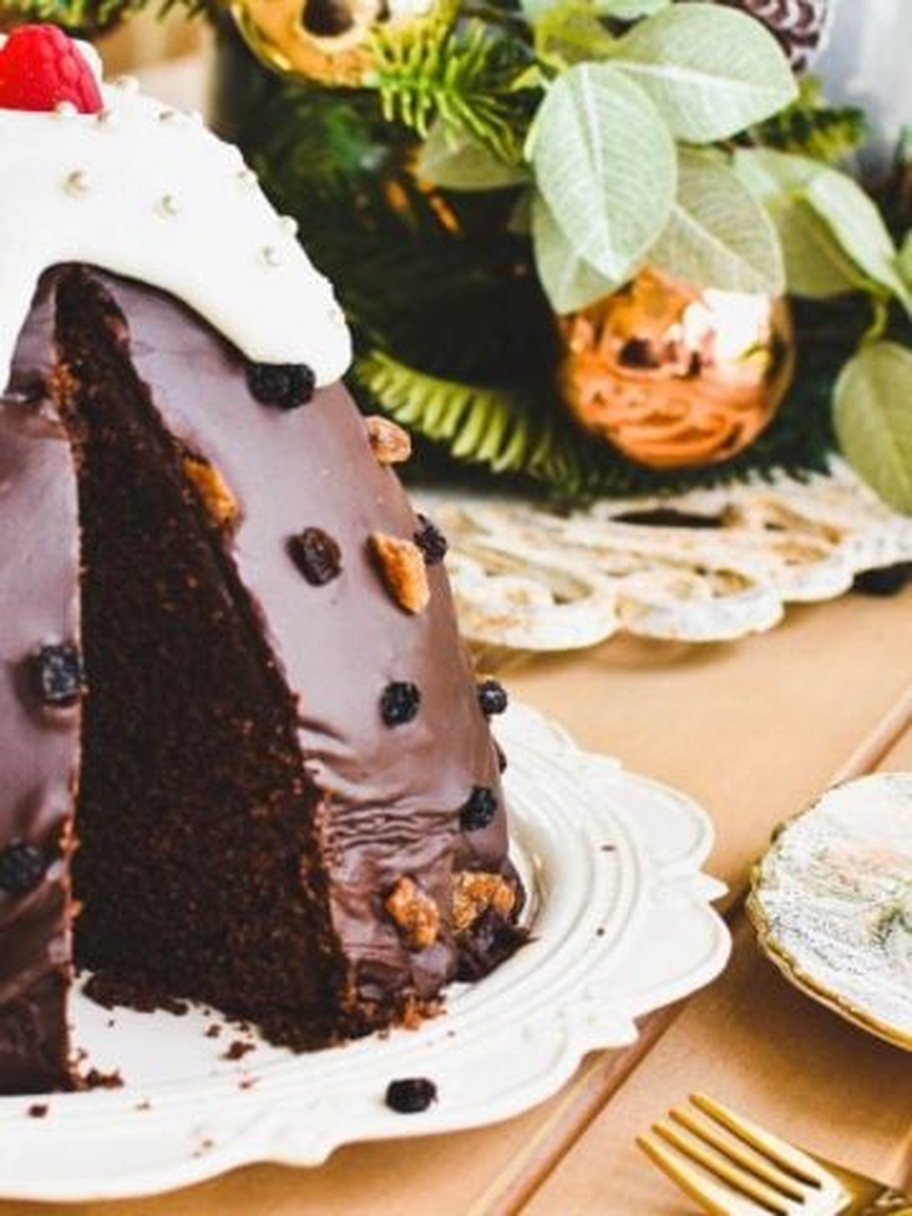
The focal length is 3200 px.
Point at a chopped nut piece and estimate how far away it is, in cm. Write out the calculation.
Location: (404, 571)
Opposite edges: (381, 533), (421, 611)
Span in the image = sqrt((421 - 381)^2 + (611 - 533)^2) = 88 px
Real span: about 1.7 cm
Depth = focal length * real span / span in the image = 3200 * 1.7 / 88 = 61.8 cm
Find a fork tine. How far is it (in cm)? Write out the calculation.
Location: (763, 1141)
Opposite edges: (692, 1095), (827, 1181)
Span in the image = sqrt((827 - 692)^2 + (1181 - 1095)^2) = 160 px
Real span: about 2.8 cm
Depth = focal length * real span / span in the image = 3200 * 2.8 / 160 = 56.0 cm
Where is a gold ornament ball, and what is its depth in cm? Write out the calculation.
Location: (677, 371)
Opposite edges: (561, 373), (794, 366)
Span in the image = sqrt((794 - 561)^2 + (373 - 366)^2) = 233 px
Real span: about 6.2 cm
Depth = focal length * real span / span in the image = 3200 * 6.2 / 233 = 85.2 cm
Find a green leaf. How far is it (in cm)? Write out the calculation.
Location: (482, 424)
Opposite edges: (355, 371), (594, 469)
Span in the image = sqrt((594 - 355)^2 + (469 - 371)^2) = 258 px
Real span: about 7.1 cm
Depth = focal length * real span / span in the image = 3200 * 7.1 / 258 = 88.1 cm
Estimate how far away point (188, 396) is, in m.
0.590
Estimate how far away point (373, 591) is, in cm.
60.5
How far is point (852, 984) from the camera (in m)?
0.601
